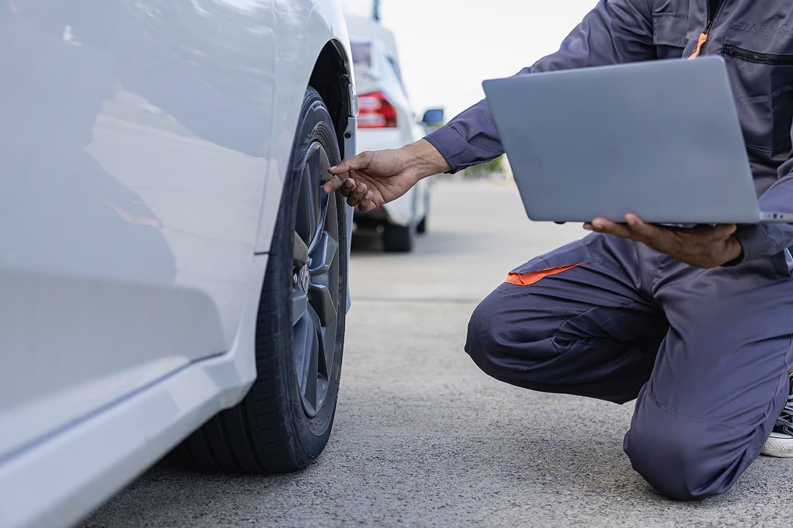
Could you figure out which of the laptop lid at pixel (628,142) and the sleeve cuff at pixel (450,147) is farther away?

sleeve cuff

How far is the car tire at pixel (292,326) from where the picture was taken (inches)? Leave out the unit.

75.1

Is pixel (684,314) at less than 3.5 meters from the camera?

yes

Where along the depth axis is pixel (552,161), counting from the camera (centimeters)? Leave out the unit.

189.7

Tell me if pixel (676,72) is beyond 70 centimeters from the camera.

yes

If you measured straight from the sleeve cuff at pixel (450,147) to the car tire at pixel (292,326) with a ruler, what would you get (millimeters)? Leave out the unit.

572

